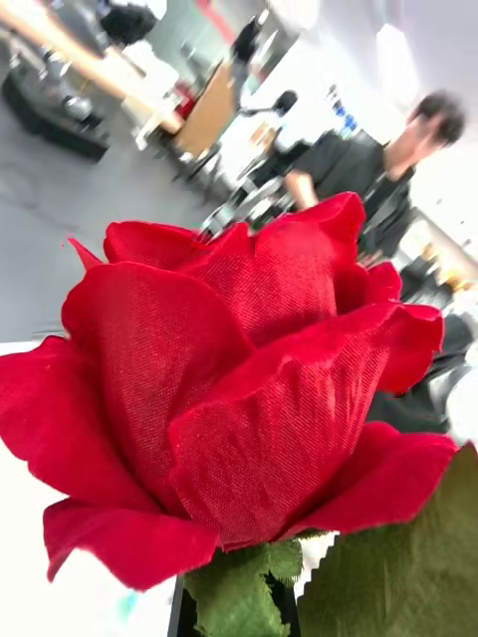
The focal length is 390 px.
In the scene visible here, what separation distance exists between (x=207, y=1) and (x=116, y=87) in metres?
6.260

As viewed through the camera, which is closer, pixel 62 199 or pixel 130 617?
pixel 130 617

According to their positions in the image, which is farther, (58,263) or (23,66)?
(23,66)

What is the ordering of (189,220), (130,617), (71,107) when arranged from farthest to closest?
(189,220) > (71,107) > (130,617)

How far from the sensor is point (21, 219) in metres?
2.082

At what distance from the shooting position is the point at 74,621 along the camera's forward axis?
365mm

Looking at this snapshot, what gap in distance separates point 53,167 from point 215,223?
53.64 inches

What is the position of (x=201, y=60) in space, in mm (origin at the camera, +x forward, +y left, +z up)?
(5610, 509, 3758)

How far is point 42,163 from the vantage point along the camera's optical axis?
267.9cm

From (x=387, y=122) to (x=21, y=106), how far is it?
13.311 ft

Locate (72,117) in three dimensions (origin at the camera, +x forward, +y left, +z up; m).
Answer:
(3.049, 1.297, 1.586)

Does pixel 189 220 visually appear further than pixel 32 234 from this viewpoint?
Yes

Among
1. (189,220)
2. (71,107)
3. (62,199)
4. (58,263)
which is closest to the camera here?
(58,263)

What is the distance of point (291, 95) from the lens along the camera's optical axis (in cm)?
201.8

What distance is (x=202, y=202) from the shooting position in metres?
4.720

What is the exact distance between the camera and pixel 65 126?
290.6 cm

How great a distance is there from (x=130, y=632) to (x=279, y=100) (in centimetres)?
224.8

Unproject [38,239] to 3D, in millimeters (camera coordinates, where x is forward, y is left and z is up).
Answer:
(2066, 1056, 423)

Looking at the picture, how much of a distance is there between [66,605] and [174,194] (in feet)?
13.950

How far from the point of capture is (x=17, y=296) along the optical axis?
66.17 inches

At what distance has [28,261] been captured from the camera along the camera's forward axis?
1.895 m

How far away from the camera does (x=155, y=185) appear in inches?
158.81

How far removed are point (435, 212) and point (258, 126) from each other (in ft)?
9.652
